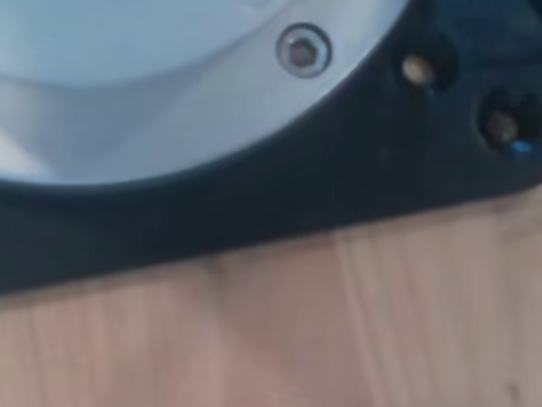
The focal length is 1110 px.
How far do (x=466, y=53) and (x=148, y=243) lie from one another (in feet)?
0.20

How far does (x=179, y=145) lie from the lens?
0.537ft

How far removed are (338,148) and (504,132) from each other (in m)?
0.04

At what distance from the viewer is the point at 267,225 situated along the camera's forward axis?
0.597 feet

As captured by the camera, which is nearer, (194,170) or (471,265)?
(194,170)

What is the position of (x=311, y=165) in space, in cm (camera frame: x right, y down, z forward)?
(0.6, -0.6, 17.0)

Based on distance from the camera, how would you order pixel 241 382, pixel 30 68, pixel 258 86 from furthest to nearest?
pixel 241 382 → pixel 258 86 → pixel 30 68

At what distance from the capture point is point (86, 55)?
0.13 meters

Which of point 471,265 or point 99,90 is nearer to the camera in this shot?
point 99,90

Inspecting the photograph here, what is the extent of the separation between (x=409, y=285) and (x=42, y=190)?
0.06 metres

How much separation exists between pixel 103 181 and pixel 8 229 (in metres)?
0.02

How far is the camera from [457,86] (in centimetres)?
18.6

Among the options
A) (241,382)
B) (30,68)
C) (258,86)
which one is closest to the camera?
(30,68)

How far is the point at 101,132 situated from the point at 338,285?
0.162 feet

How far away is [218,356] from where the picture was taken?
0.18 m

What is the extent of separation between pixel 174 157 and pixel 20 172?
22 mm

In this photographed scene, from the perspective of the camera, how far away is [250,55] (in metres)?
0.14

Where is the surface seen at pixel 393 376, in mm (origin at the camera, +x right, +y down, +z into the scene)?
(20, 29, 184)

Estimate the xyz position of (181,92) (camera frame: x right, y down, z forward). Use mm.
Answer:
(-12, -15, 149)

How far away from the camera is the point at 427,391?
184mm

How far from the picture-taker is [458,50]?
0.608 feet

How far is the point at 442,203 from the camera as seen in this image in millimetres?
184

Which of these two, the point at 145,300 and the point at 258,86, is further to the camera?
the point at 145,300
